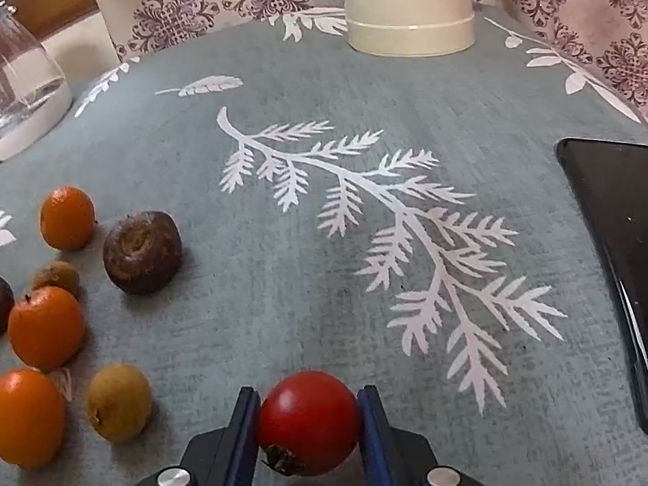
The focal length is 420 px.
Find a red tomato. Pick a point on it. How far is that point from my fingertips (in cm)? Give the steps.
Where the fingertips would meet: pixel (312, 406), depth: about 12.9 cm
Red tomato: pixel (307, 422), depth: about 10.3 cm
Ahead = object depth - fingertip depth = 10.3 - 12.9 = -2.6 cm
Right of the fingertips: about -0.1 cm
Down from the fingertips: about -0.3 cm
Total distance = sqrt(ahead^2 + right^2 + down^2) = sqrt((-2.6)^2 + (-0.1)^2 + (-0.3)^2) = 2.6 cm
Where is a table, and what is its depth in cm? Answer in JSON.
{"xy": [312, 263], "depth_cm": 17.9}
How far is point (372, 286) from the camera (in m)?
0.166
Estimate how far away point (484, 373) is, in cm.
13.2
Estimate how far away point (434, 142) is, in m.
0.220
